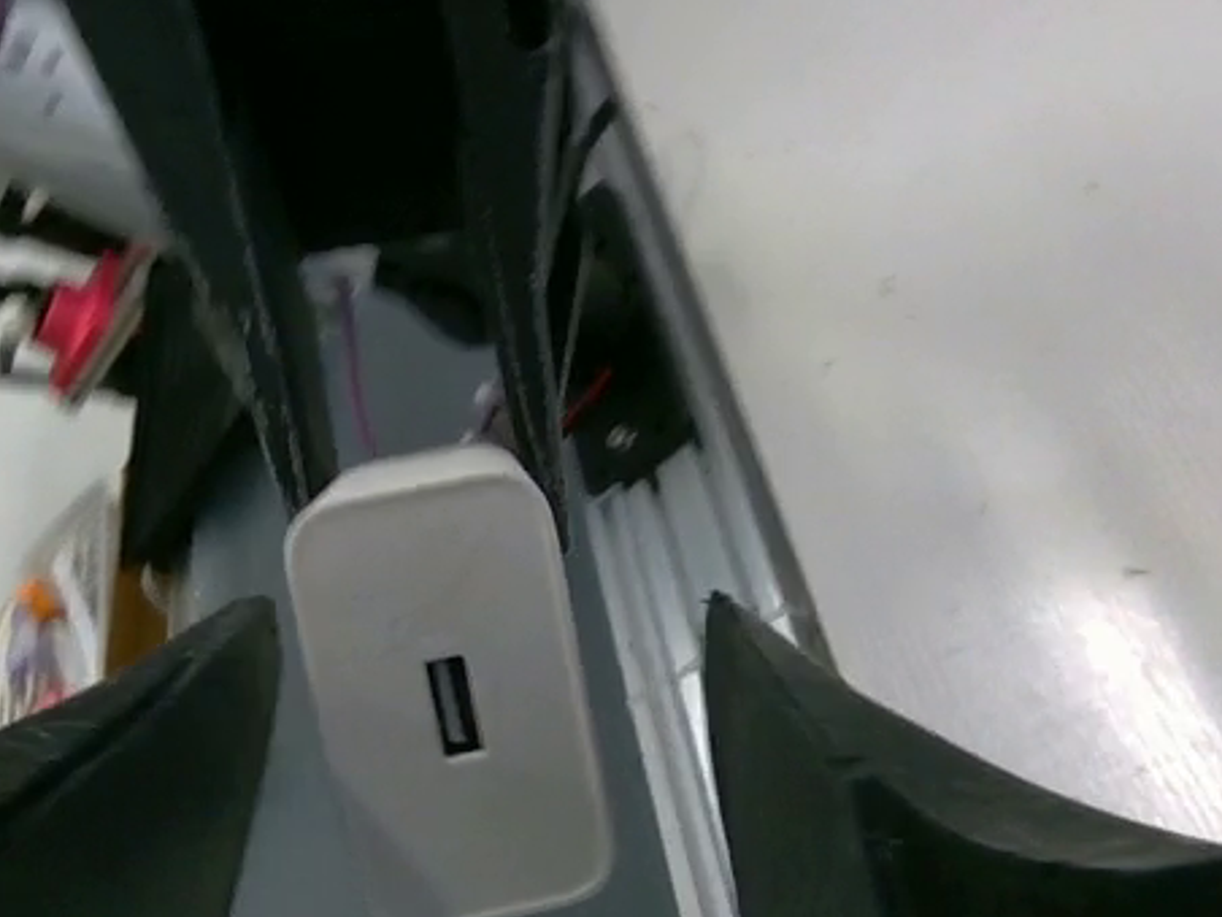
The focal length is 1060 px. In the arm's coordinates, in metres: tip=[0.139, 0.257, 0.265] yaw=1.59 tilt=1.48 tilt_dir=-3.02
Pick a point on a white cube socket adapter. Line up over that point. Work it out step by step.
White cube socket adapter: pixel (428, 585)
Spot straight below the gripper: (1212, 874)
Error right in the image ≈ 0.017 m, ignoring height (the point only appears left of the landing spot because of the viewpoint)
Error up in the image ≈ -0.007 m, ignoring height (the point only appears above the landing spot because of the viewpoint)
Image right, in the arm's axes = (cos(yaw), sin(yaw)) = (cos(1.59), sin(1.59)) = (-0.019, 1.000)
Image up, in the arm's axes = (-sin(yaw), cos(yaw)) = (-1.000, -0.019)
Move = error right × image right + error up × image up = 0.017 × (-0.019, 1.000) + (-0.007) × (-1.000, -0.019) = (0.007, 0.017) m
Goal = tip + move = (0.139, 0.257) + (0.007, 0.017) = (0.146, 0.274) m
Distance to move = √(0.007² + 0.017²) = 0.018 m
Already lined up (within 0.02 m)? 0.018 < 0.02, so yes
